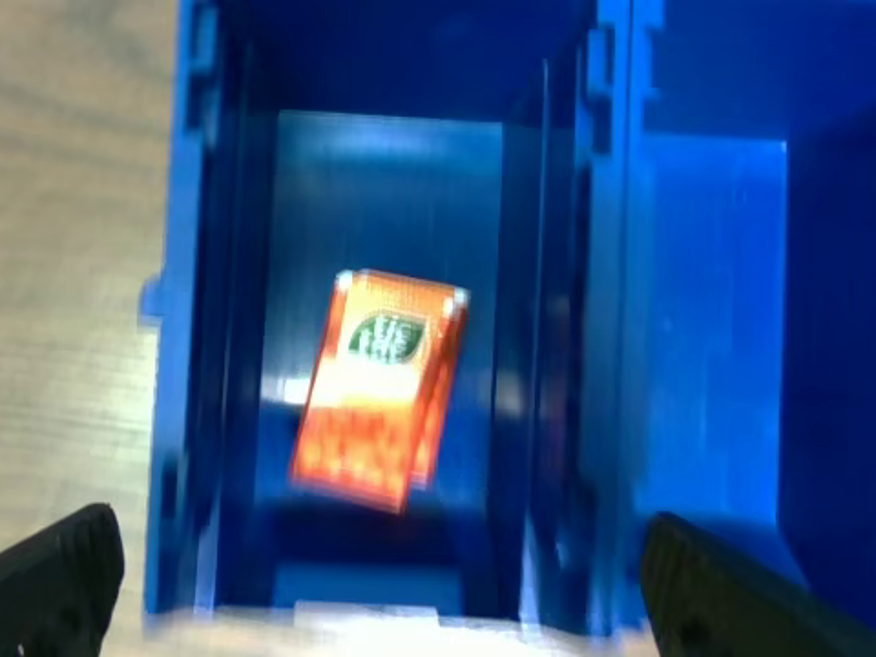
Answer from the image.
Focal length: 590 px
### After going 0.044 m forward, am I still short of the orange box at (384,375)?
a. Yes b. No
a. Yes

